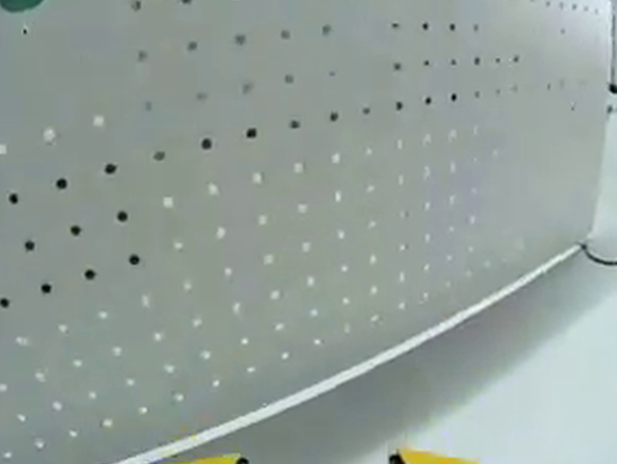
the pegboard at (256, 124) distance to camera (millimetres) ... 242
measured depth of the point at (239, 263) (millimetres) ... 267
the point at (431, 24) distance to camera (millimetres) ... 274
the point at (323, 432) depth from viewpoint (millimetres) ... 302
